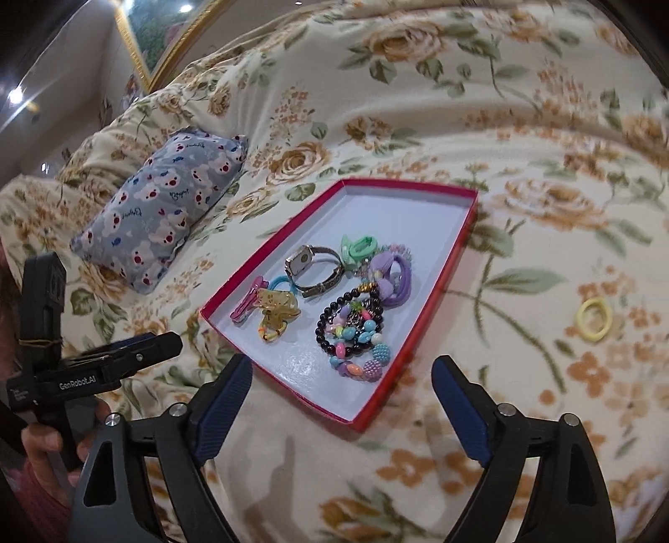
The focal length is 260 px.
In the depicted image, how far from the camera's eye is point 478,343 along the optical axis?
16.4 cm

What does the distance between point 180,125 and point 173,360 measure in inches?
33.13

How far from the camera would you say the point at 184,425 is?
6.3 cm

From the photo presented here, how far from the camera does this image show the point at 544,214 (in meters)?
0.216

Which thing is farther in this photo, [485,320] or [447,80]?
[447,80]

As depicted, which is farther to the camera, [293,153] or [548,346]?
[293,153]

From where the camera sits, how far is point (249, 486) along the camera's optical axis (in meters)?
0.134

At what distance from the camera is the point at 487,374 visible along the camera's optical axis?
5.63 inches

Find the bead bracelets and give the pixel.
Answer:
(356,334)

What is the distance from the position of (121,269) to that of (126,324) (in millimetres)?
161

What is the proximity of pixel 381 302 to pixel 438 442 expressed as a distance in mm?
123

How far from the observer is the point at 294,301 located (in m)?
0.241

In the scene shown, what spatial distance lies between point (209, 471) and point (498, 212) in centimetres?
39.1

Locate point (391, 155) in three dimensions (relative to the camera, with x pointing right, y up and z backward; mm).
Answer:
(102, 257, -453)

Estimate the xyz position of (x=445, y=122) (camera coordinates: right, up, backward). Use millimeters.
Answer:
(213, 329, -409)

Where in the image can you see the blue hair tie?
(284, 284)

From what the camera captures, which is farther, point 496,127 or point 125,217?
point 125,217

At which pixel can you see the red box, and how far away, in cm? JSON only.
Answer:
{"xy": [422, 311], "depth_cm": 17.6}

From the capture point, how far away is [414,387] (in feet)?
0.519

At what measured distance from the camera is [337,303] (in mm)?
238
